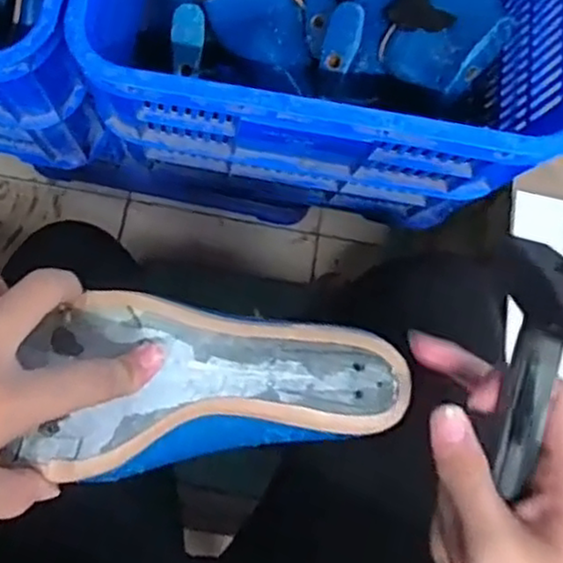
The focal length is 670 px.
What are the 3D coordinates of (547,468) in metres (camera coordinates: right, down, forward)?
(0.123, 0.083, 0.375)

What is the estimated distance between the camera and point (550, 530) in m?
0.36

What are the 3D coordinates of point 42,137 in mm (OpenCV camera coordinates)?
(-257, -152, 678)

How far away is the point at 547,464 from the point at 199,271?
1.11 metres

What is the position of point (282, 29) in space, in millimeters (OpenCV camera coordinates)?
(2, -278, 710)

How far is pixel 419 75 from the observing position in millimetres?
701

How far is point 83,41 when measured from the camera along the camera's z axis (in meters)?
0.49

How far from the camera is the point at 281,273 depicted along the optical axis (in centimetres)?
144.9

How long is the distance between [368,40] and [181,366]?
0.49 metres

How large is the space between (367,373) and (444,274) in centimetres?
26.8

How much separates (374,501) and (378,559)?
3.9 cm

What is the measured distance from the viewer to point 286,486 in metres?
0.62

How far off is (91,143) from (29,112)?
6.48 inches

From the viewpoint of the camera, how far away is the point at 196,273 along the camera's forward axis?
144.0 centimetres

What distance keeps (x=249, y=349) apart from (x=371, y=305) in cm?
31.2

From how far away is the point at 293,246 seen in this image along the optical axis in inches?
56.94

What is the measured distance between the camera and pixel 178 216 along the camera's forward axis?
55.05 inches

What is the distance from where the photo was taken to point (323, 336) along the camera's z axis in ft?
1.32
